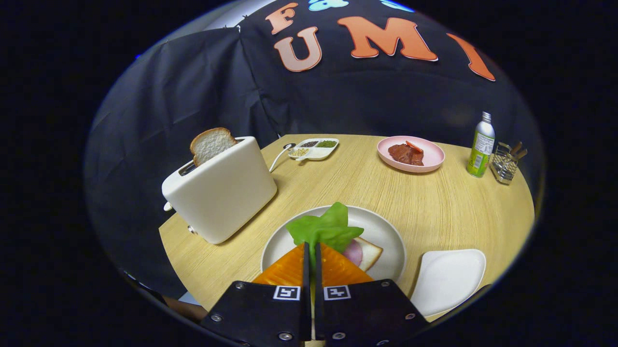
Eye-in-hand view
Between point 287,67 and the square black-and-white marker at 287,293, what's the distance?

99.6cm

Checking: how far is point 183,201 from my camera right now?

18.7cm

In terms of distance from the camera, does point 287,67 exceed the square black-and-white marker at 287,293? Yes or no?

Yes

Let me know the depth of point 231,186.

26.0cm

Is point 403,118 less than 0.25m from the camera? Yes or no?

No

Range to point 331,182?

37.3cm

